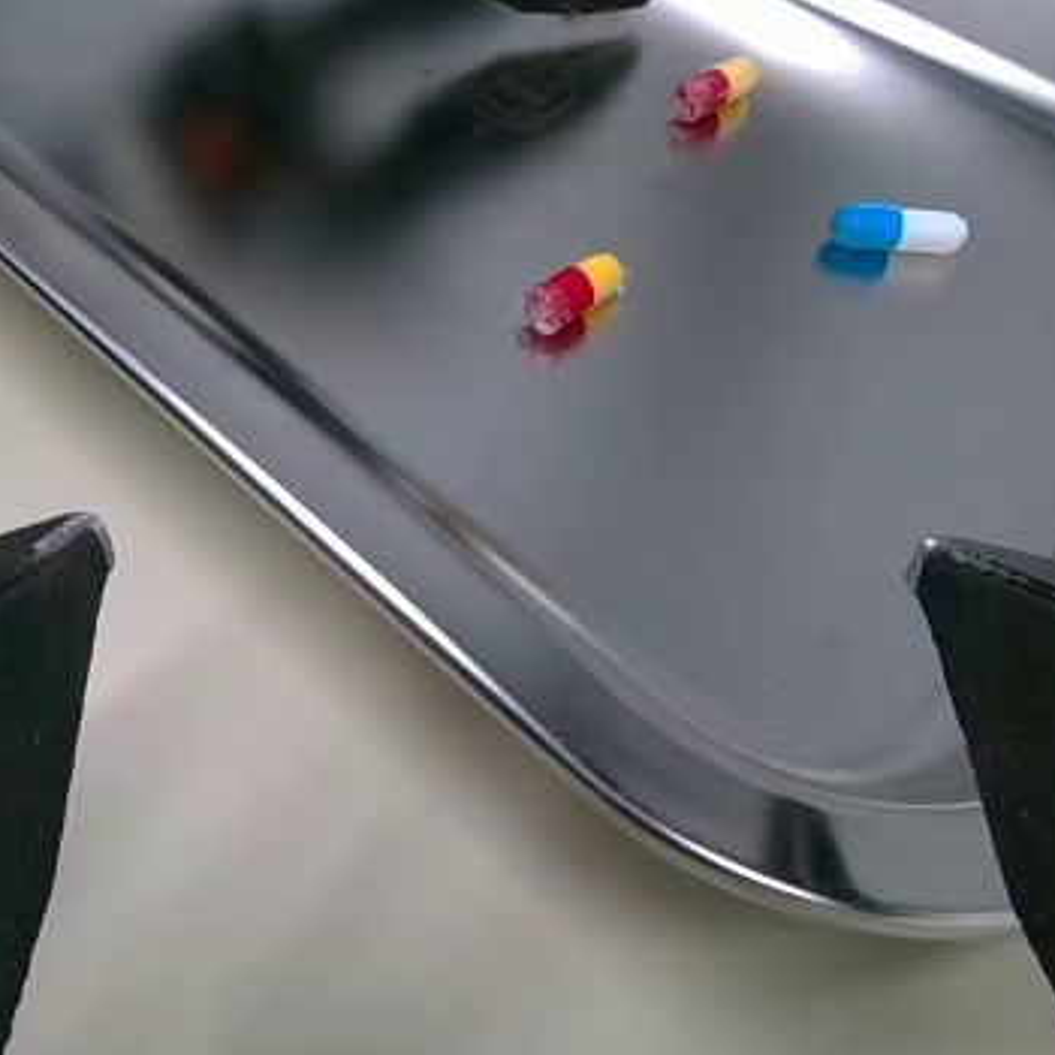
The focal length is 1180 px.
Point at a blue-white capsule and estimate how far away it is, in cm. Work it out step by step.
Pixel: (863, 224)
Opposite edges: (832, 222), (964, 237)
Apparent size = √((964 - 832)² + (237 - 222)²) = 133 px
True size ≈ 2.4 cm
Distance = focal length × true size / apparent size = 1180 × 2.4 / 133 = 21.3 cm
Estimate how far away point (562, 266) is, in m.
0.199
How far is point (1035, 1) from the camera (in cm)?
23.2
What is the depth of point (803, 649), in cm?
15.2
